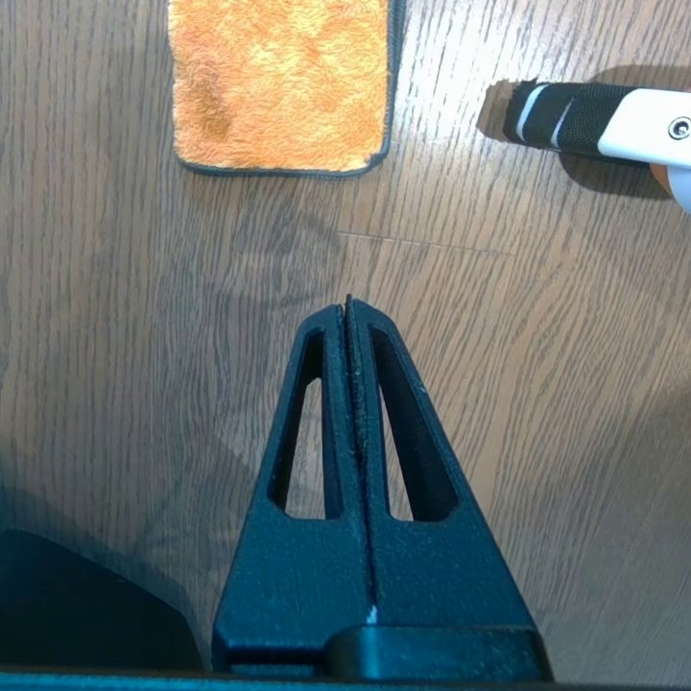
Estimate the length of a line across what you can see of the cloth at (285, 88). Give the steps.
Actual size ≈ 14.0 cm
Endpoints: (173, 88), (394, 88)
Apparent size = 394 − 173 = 221 px
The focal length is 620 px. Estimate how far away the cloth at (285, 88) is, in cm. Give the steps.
Depth = focal length × actual size ÷ apparent size = 620 × 14.0 ÷ 221 = 39.3 cm
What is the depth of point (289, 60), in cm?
38.5
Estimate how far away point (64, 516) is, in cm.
53.0
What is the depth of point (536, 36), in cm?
38.1
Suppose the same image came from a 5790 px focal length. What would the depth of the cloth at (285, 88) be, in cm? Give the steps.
Depth = focal length × actual size ÷ apparent size = 5790 × 14.0 ÷ 221 = 366.8 cm
